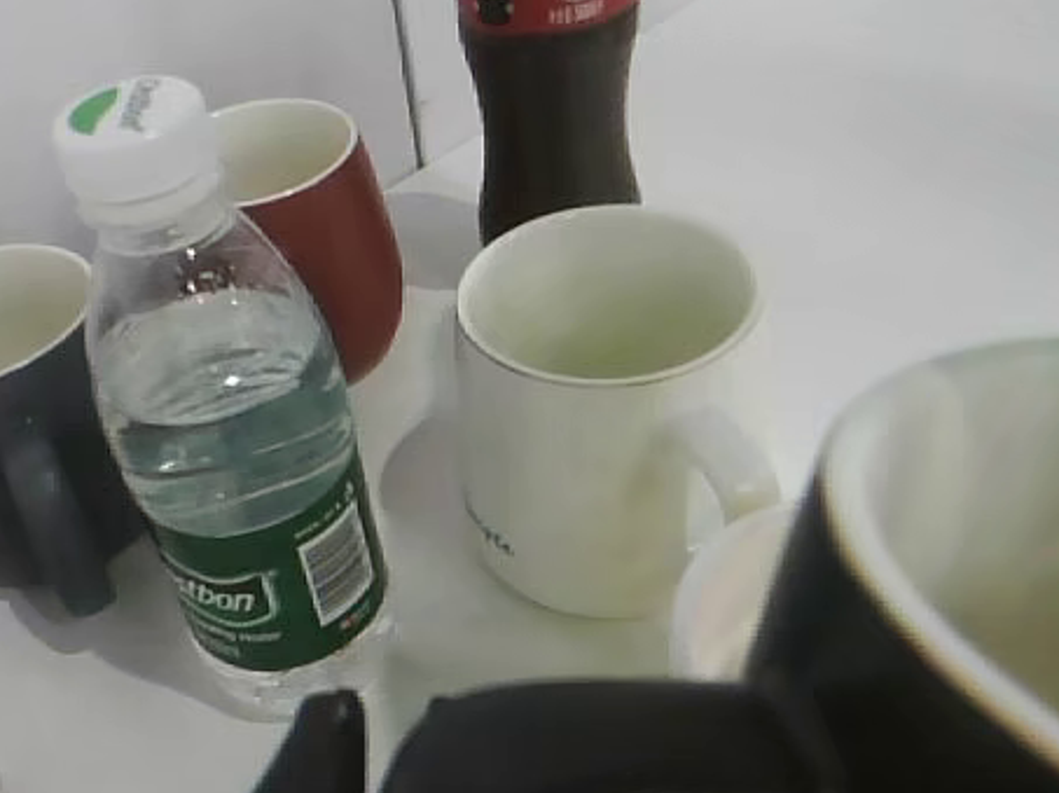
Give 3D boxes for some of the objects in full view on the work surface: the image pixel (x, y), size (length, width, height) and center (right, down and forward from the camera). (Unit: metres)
white mug: [604, 359], [0.105, 0.078, 0.087], [0.021, 0.012, 0.336] m

